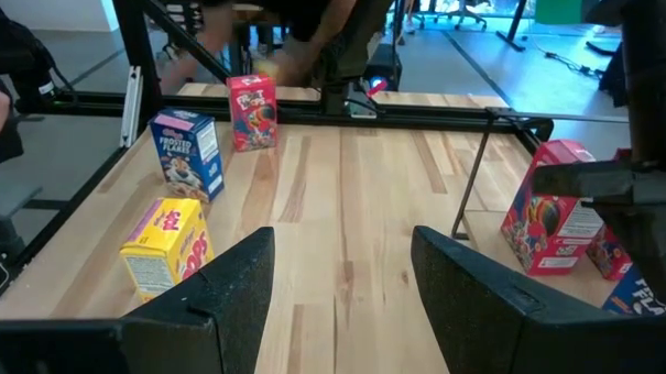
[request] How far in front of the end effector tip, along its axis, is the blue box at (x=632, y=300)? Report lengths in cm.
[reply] Approx. 13.8 centimeters.
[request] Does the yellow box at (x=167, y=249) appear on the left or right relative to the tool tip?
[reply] I'd say left.
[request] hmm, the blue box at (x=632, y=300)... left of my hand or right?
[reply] Right, as far as I can tell.
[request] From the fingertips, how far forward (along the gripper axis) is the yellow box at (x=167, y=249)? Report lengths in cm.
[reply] 15.5 centimeters ahead.
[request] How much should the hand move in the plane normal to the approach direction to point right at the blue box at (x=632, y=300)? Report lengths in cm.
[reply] Move the gripper 24.1 centimeters right and 13.2 centimeters down.
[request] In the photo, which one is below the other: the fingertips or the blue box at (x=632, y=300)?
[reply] The blue box at (x=632, y=300) appears below the fingertips in the photo.
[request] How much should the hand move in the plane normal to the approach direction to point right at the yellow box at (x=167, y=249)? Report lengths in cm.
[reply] Move 13.3 centimeters left and 9.4 centimeters down.
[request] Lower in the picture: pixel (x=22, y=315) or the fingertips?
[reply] Pixel (x=22, y=315) is lower in the picture.
